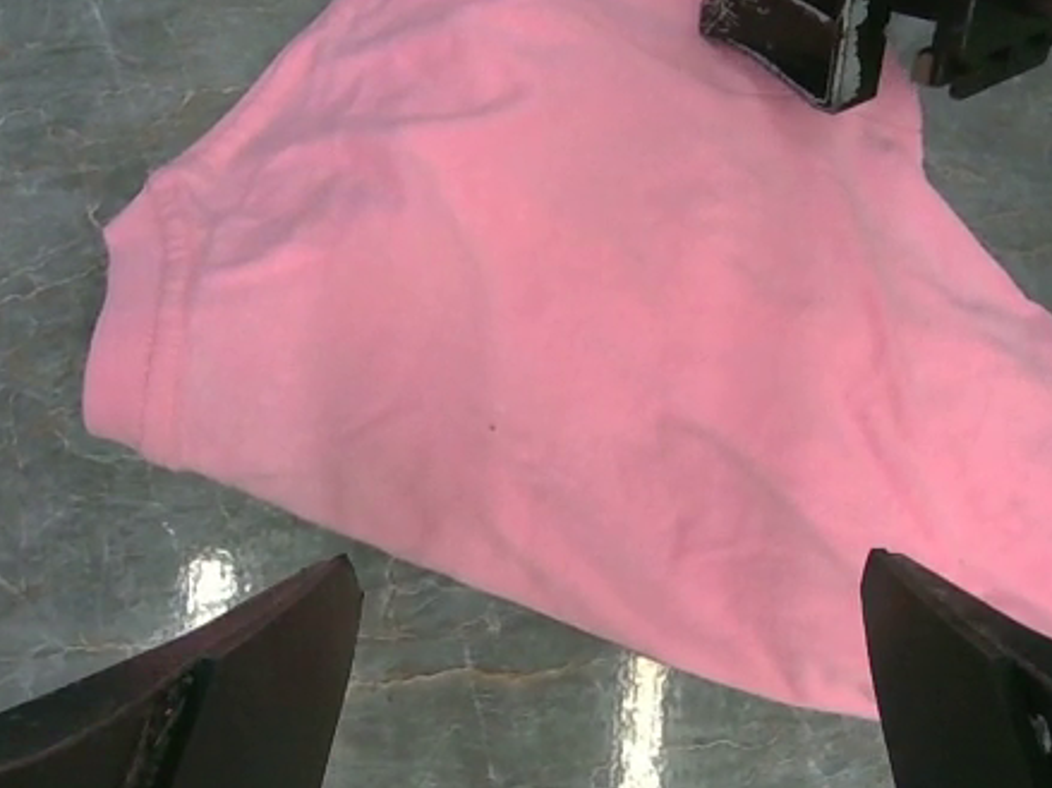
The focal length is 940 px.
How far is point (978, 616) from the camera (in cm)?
11.2
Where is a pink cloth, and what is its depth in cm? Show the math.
Position in the image: (629, 338)
Edges: (671, 664), (900, 80)
Size in pixels = sqrt((900 - 671)^2 + (664 - 80)^2) = 627 px
Physical size ≈ 22.6 cm
Depth = focal length * physical size / size in pixels = 940 * 22.6 / 627 = 33.9 cm
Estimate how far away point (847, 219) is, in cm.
32.9
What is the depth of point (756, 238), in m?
0.324
